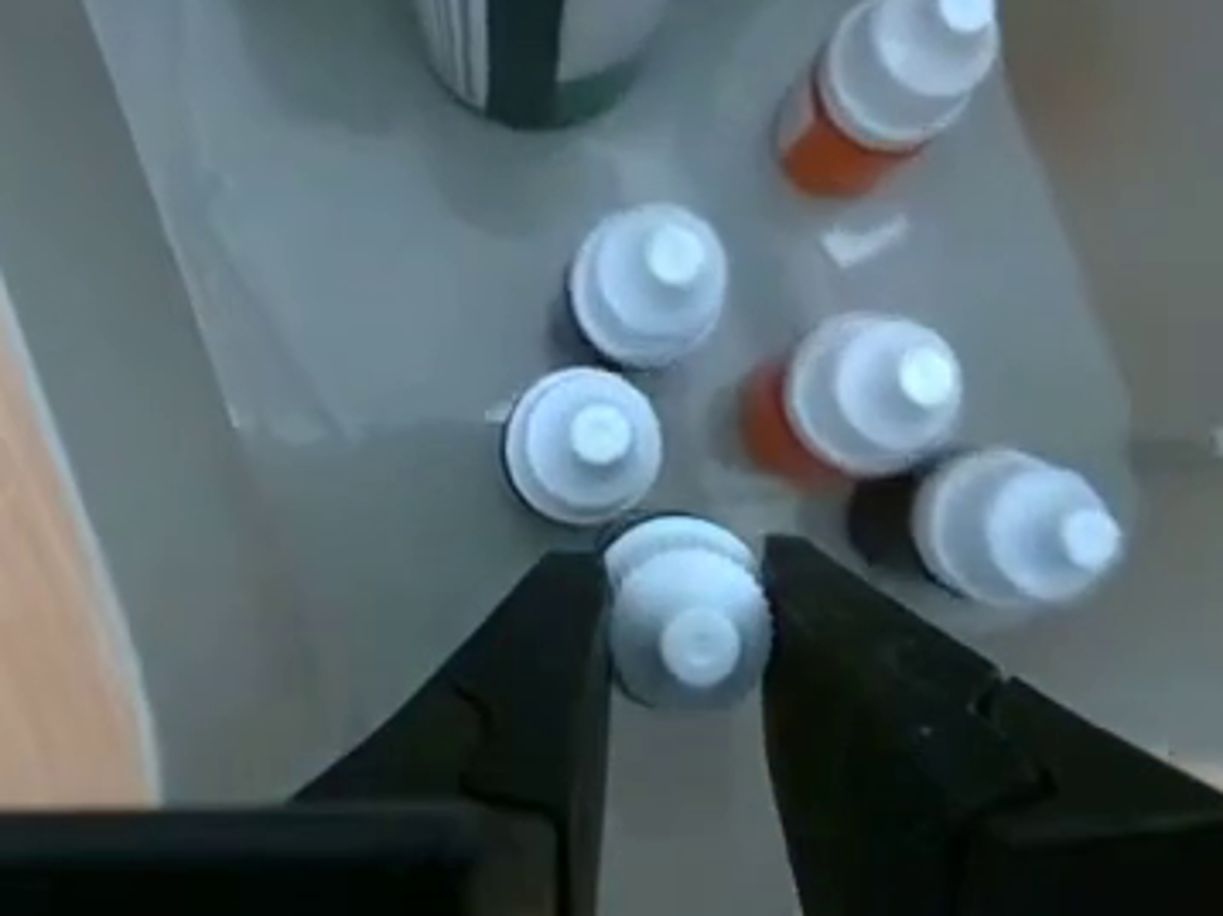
Measured from the camera, the white cap at x=585, y=449 is 5 inches away.
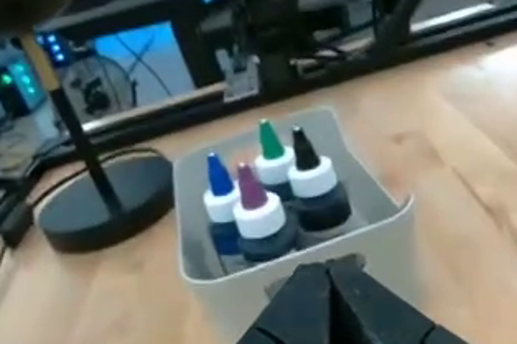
Measured from the camera, the small bottle at x=269, y=231 is 12 inches away.
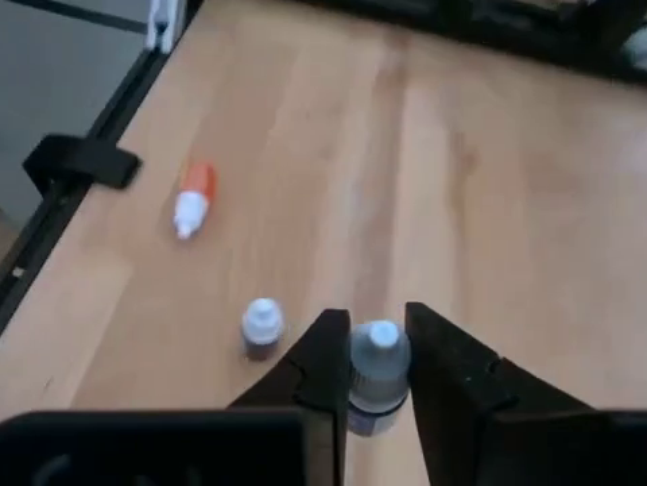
Measured from the camera, the small white-capped bottle at x=264, y=316 is 7 inches away.
